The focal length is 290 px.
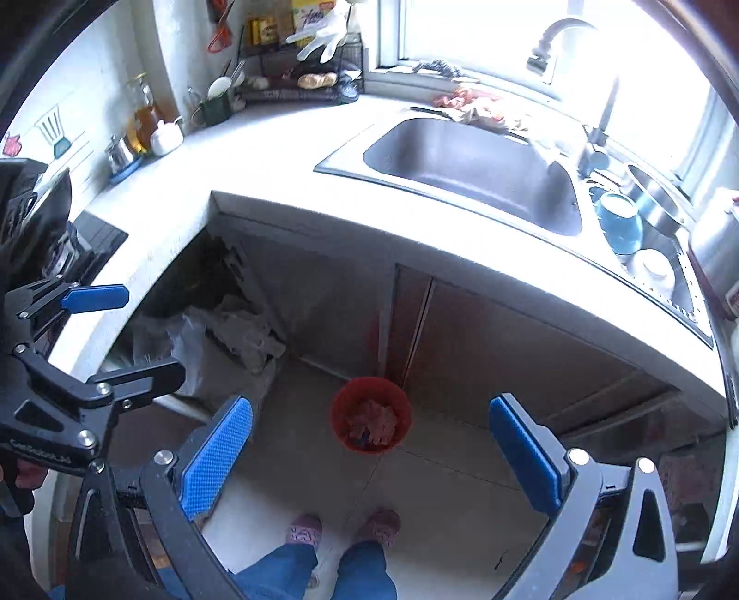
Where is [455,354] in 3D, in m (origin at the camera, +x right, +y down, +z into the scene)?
(0.168, 0.078, 0.538)

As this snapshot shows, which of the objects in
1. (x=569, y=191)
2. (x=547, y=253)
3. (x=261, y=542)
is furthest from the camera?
(x=261, y=542)

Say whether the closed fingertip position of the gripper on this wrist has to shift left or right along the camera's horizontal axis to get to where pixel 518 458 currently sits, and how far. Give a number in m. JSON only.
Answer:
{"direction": "right", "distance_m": 0.052}

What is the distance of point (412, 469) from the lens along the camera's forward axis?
2.715 ft

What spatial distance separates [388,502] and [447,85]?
122.9cm

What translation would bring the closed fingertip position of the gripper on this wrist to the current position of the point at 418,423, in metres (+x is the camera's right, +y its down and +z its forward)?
(0.160, 0.335, 0.774)

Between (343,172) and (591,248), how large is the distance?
15.43 inches

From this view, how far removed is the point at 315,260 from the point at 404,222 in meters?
0.163

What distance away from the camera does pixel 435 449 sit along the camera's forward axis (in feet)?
2.816

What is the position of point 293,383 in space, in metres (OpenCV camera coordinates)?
(-0.280, 0.247, 0.969)

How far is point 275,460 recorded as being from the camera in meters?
0.833

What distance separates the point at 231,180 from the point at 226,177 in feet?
0.077

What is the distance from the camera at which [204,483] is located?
0.220 feet

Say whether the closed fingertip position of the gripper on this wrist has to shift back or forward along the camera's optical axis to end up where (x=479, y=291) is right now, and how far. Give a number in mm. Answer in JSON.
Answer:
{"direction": "forward", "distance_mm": 205}

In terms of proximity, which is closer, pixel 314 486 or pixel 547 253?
pixel 547 253

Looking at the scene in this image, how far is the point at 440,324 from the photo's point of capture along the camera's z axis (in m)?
0.470

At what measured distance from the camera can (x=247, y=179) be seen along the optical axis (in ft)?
1.270

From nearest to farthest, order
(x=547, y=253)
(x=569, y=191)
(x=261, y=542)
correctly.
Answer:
1. (x=547, y=253)
2. (x=569, y=191)
3. (x=261, y=542)

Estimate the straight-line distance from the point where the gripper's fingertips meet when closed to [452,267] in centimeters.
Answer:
23.2

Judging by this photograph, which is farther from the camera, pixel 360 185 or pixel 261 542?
pixel 261 542

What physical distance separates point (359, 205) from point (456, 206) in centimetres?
12.9

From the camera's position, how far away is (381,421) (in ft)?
2.652

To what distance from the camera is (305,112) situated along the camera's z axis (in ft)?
1.743

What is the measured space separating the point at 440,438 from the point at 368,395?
1.006ft

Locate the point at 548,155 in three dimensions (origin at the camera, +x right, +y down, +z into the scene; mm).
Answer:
(401, -361, 466)

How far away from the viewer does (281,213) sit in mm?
360
